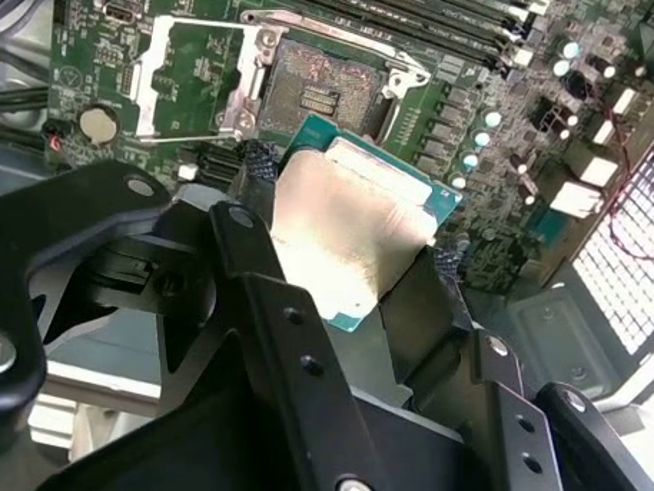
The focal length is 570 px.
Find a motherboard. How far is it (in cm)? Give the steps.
Pixel: (467, 46)
Edges: (50, 108), (646, 108)
Size in the image = 646 - 50 = 596 px
Real size ≈ 31.9 cm
Depth = focal length × real size / size in the image = 570 × 31.9 / 596 = 30.5 cm
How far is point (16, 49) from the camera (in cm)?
31.2
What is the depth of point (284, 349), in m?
0.08
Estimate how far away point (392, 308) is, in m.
0.15
